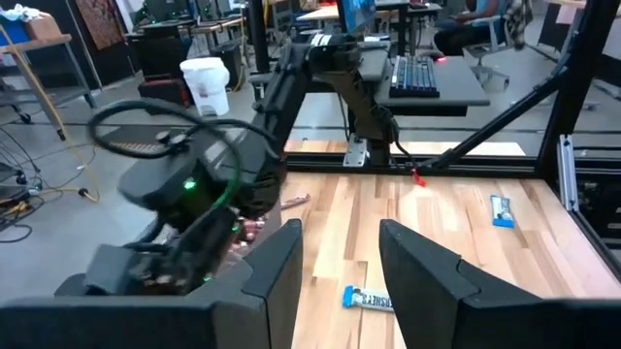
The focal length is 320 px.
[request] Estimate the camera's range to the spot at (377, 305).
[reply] Close to 0.451 m.
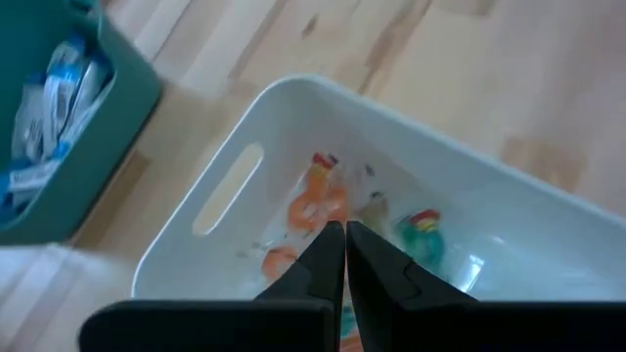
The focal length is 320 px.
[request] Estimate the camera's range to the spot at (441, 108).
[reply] Close to 0.218 m.
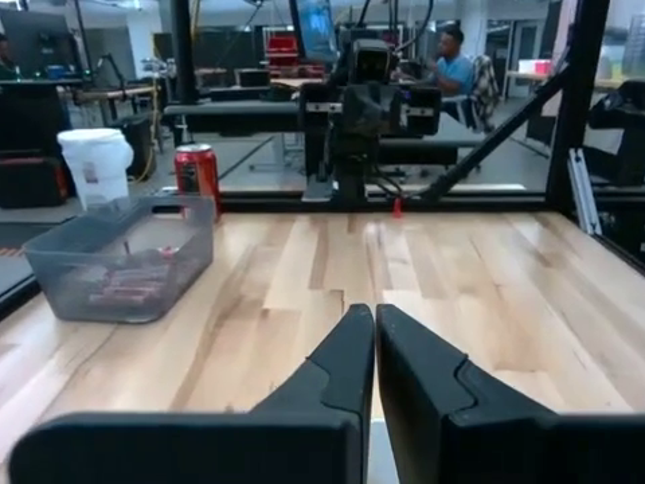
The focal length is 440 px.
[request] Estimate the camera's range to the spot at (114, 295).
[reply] Close to 0.438 m.
